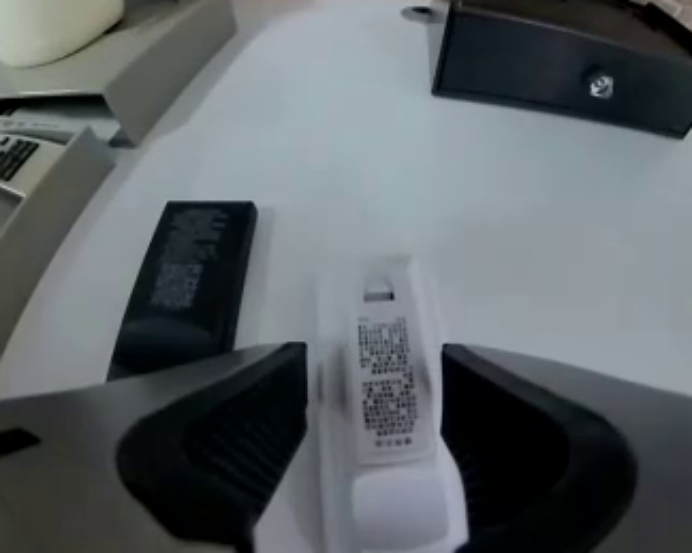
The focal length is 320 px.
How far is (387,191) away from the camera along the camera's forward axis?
0.571 ft

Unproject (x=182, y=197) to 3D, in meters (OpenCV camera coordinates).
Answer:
(-0.096, -0.042, 0.175)

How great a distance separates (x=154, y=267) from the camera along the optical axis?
0.449 ft

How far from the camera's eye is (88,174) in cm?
16.8

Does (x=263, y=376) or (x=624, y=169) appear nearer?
(x=263, y=376)

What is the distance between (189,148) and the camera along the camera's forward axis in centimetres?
19.1

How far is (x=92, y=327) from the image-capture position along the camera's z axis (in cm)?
14.5

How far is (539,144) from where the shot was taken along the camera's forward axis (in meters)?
0.19

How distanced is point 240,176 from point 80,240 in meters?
0.10

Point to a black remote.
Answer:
(184,282)

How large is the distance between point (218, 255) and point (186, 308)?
0.088 ft

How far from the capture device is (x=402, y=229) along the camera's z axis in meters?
0.16

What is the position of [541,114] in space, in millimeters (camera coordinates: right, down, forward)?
(153, -119, 202)

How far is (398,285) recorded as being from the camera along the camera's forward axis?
0.13 meters

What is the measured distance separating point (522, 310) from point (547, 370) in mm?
78

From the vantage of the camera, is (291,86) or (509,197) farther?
(291,86)

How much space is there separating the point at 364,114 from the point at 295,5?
23.5 cm

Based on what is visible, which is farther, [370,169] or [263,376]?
[370,169]

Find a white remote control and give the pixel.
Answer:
[379,443]
